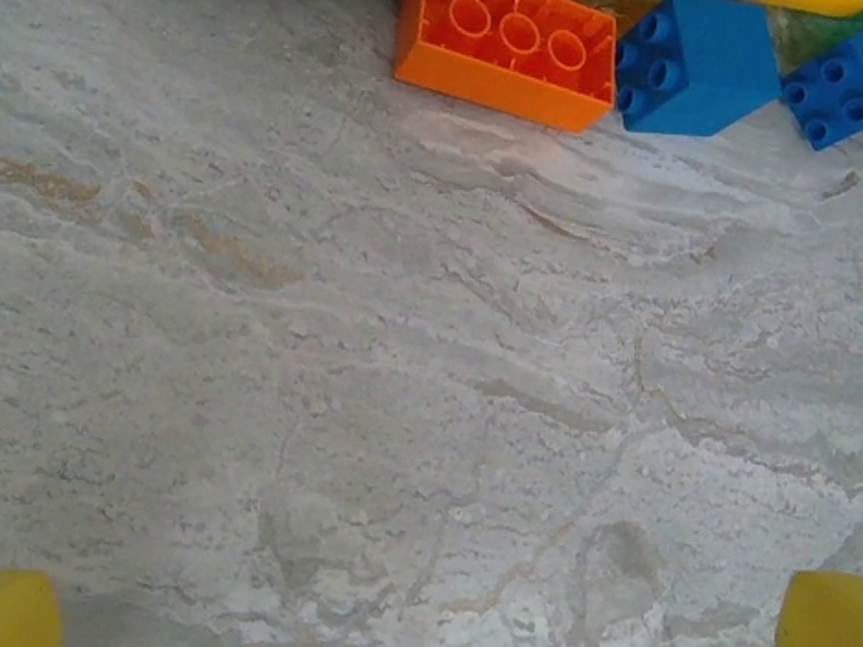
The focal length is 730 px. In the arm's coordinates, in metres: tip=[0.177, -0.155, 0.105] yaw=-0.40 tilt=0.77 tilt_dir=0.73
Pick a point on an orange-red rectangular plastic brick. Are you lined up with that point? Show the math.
Orange-red rectangular plastic brick: pixel (506, 45)
Going straight down, the gripper lands at: (273, 565)
Gap right in the image ≈ 0.055 m
Gap up in the image ≈ 0.143 m
Image right, in the arm's axes = (cos(yaw), sin(yaw)) = (cos(-0.40), sin(-0.40)) = (0.921, -0.389)
Image up, in the arm's axes = (-sin(yaw), cos(yaw)) = (0.389, 0.921)
Move = gap right * image right + gap up * image up = 0.055 * (0.921, -0.389) + 0.143 * (0.389, 0.921) = (0.106, 0.110) m
New position = tip + move = (0.177, -0.155) + (0.106, 0.110) = (0.283, -0.045) m
Length of the move = sqrt(0.106^2 + 0.110^2) = 0.153 m
Lined up (within 0.02 m)? 0.153 >= 0.02, so no
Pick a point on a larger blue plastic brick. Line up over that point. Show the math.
Larger blue plastic brick: pixel (701, 63)
Going straight down, the gripper lands at: (273, 565)
Gap right in the image ≈ 0.117 m
Gap up in the image ≈ 0.146 m
Image right, in the arm's axes = (cos(yaw), sin(yaw)) = (cos(-0.40), sin(-0.40)) = (0.921, -0.389)
Image up, in the arm's axes = (-sin(yaw), cos(yaw)) = (0.389, 0.921)
Move = gap right * image right + gap up * image up = 0.117 * (0.921, -0.389) + 0.146 * (0.389, 0.921) = (0.165, 0.089) m
New position = tip + move = (0.177, -0.155) + (0.165, 0.089) = (0.342, -0.066) m
Length of the move = sqrt(0.165^2 + 0.089^2) = 0.187 m
Lined up to begin with (within 0.02 m)? 0.187 >= 0.02, so no
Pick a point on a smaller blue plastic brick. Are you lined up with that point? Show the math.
Smaller blue plastic brick: pixel (862, 80)
Going straight down, the gripper lands at: (273, 565)
Gap right in the image ≈ 0.191 m
Gap up in the image ≈ 0.159 m
Image right, in the arm's axes = (cos(yaw), sin(yaw)) = (cos(-0.40), sin(-0.40)) = (0.921, -0.389)
Image up, in the arm's axes = (-sin(yaw), cos(yaw)) = (0.389, 0.921)
Move = gap right * image right + gap up * image up = 0.191 * (0.921, -0.389) + 0.159 * (0.389, 0.921) = (0.238, 0.072) m
New position = tip + move = (0.177, -0.155) + (0.238, 0.072) = (0.415, -0.083) m
Length of the move = sqrt(0.238^2 + 0.072^2) = 0.249 m
Lined up (within 0.02 m)? 0.249 >= 0.02, so no
